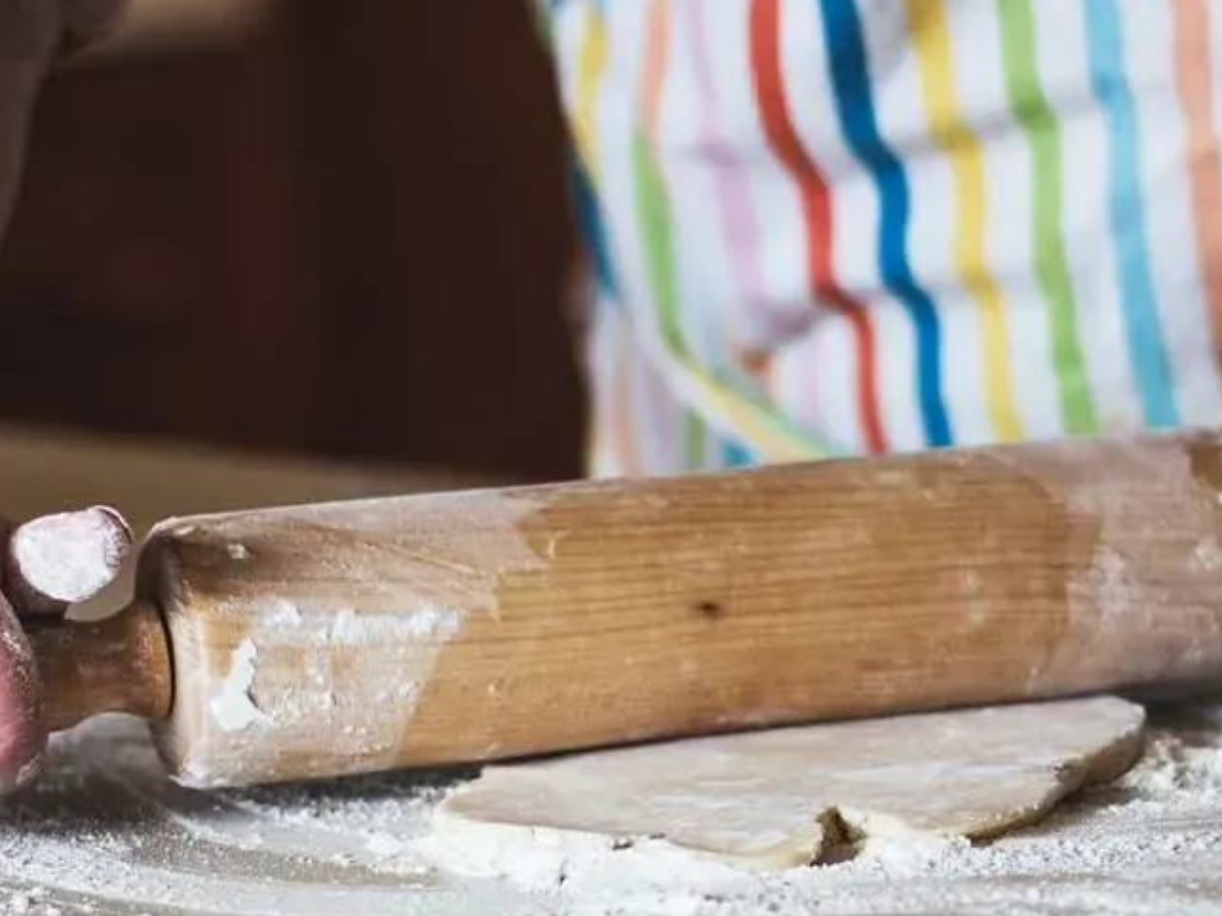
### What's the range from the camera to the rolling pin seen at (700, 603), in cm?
Estimated at 97.6 centimeters.

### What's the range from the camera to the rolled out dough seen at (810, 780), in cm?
Estimated at 95.7 centimeters.

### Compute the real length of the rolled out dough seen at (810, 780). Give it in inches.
Around 6.2 inches long.

